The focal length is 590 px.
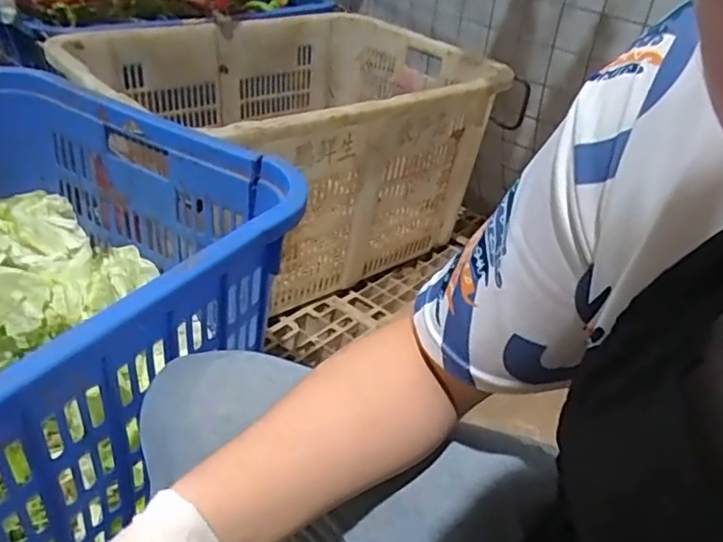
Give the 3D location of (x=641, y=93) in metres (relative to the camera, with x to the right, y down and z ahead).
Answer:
(0.111, -0.071, 0.242)

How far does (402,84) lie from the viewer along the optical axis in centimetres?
124.0

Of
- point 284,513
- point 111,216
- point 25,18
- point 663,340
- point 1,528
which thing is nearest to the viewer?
point 663,340

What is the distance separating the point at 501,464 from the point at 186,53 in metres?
0.933

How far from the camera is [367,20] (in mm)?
1250

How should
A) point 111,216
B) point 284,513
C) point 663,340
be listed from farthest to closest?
point 111,216 > point 284,513 > point 663,340

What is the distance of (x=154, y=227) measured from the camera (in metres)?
0.714

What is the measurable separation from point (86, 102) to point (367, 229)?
0.497 metres

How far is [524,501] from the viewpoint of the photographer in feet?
1.401

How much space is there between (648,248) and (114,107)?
60.0cm

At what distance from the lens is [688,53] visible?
9.04 inches

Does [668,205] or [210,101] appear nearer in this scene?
[668,205]

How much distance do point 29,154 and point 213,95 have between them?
46.4cm

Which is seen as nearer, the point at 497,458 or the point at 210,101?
the point at 497,458

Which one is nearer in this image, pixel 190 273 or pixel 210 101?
pixel 190 273

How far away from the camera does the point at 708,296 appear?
0.717 ft

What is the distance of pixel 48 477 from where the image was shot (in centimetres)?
41.1

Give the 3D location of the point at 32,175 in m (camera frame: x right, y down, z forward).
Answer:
(-0.433, -0.125, 0.768)

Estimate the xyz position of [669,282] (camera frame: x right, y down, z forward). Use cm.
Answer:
(11.7, 0.5, 23.0)

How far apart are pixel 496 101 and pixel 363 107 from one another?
328 millimetres

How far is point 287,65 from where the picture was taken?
49.00 inches

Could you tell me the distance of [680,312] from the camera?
22.5 cm
